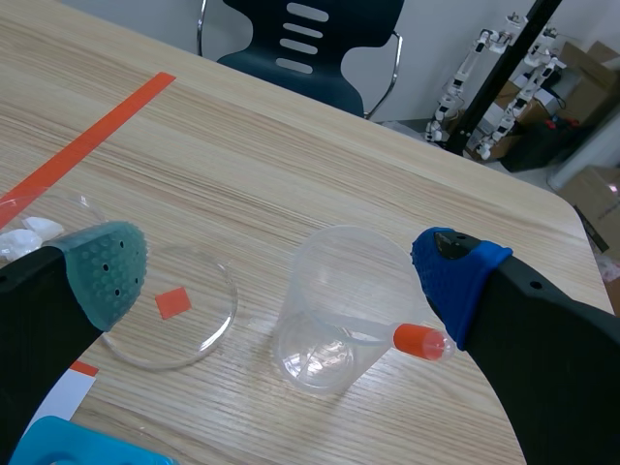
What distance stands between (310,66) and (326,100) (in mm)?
141

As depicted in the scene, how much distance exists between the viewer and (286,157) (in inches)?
15.82

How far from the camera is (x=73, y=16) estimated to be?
0.459 metres

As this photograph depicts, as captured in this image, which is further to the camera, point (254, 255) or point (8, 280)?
point (254, 255)

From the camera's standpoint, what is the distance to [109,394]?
0.730 ft

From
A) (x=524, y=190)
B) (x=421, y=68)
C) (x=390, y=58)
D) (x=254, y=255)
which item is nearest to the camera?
(x=254, y=255)

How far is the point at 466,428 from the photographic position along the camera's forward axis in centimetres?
26.9

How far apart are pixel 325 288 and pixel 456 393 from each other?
0.154 meters

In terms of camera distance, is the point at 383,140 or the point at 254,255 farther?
the point at 383,140

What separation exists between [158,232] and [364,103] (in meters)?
1.372

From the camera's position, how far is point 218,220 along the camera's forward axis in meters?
0.325

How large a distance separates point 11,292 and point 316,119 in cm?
42.1

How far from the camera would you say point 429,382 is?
0.932 feet

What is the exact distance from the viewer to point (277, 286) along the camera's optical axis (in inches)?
11.85

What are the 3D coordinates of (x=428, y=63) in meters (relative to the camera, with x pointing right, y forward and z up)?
(0.465, 1.557, 0.691)

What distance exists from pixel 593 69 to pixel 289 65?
1.554m

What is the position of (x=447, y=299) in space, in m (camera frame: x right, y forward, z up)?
(0.037, 0.106, -0.020)

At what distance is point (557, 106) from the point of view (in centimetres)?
186.0

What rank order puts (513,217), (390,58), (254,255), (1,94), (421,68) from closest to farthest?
(254,255), (1,94), (513,217), (390,58), (421,68)

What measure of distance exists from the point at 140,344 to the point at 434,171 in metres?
0.364

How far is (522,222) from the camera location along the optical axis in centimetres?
44.2

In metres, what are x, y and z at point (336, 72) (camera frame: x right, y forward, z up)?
(0.061, 1.128, 0.473)

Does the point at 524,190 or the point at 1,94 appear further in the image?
the point at 524,190
